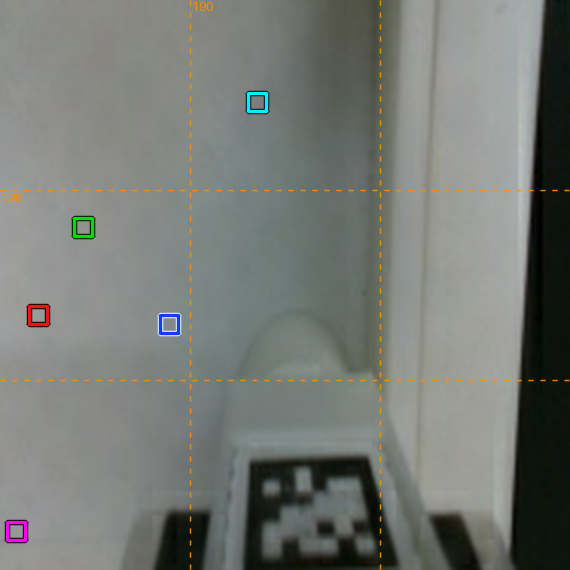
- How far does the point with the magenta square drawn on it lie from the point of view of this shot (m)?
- ~0.135m
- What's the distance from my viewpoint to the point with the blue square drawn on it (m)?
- ~0.129m
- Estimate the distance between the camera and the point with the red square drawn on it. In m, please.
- ~0.128m
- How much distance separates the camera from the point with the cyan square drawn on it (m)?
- ~0.122m
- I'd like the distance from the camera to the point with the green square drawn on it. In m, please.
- ~0.126m
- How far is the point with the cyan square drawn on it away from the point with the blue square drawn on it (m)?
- ~0.041m
